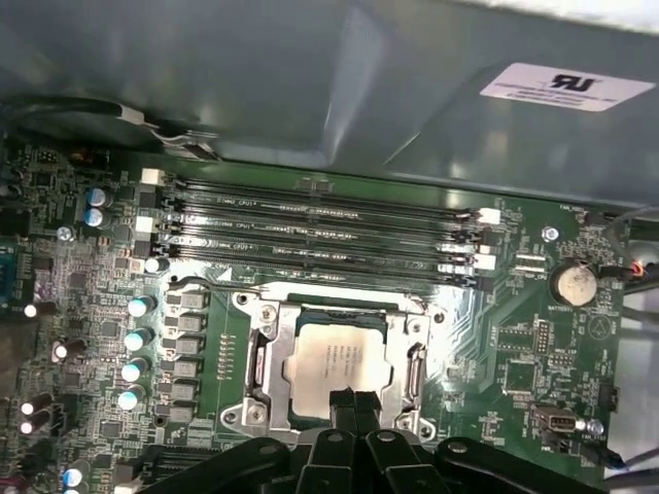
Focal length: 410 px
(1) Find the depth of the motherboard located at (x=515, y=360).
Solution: That's 204 mm.
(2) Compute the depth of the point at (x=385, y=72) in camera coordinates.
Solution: The depth is 90 mm.
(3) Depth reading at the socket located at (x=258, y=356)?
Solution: Depth: 189 mm.
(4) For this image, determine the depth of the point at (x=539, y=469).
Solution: Estimated at 97 mm.
